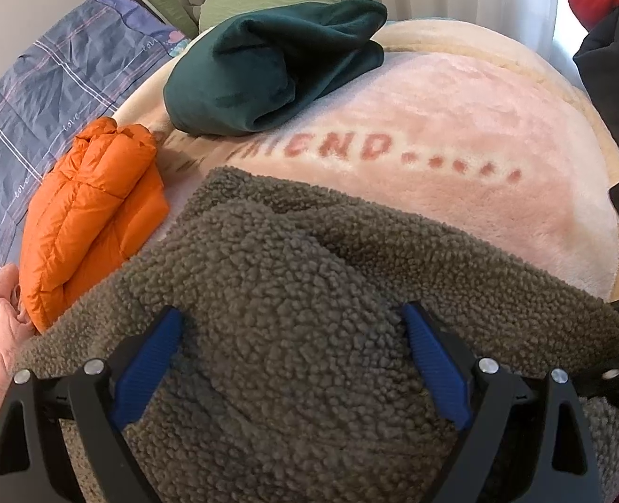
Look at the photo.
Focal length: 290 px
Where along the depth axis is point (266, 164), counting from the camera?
It's about 247 mm away.
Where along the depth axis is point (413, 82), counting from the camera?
It's about 239 mm away.
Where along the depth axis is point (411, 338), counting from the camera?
It's about 106 mm away.
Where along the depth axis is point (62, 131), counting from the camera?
It's about 562 mm away.
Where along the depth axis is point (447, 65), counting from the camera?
It's about 244 mm away.
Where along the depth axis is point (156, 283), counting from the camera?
It's about 117 mm away.
